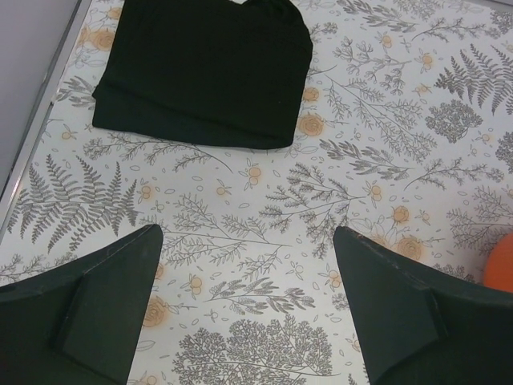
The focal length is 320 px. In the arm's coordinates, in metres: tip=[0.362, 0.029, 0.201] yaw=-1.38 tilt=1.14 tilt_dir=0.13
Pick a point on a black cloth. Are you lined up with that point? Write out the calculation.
Black cloth: pixel (203, 68)
Spot straight below the gripper: (228, 257)
Error right in the image ≈ -0.032 m
Error up in the image ≈ 0.204 m
Image right, in the arm's axes = (cos(yaw), sin(yaw)) = (cos(-1.38), sin(-1.38)) = (0.190, -0.982)
Image up, in the arm's axes = (-sin(yaw), cos(yaw)) = (0.982, 0.190)
Move = error right × image right + error up × image up = -0.032 × (0.190, -0.982) + 0.204 × (0.982, 0.190) = (0.194, 0.070) m
Goal = tip + move = (0.362, 0.029) + (0.194, 0.070) = (0.556, 0.099) m
Length of the move = √(0.194² + 0.070²) = 0.206 m
Lined up (within 0.02 m)? 0.206 ≥ 0.02, so no
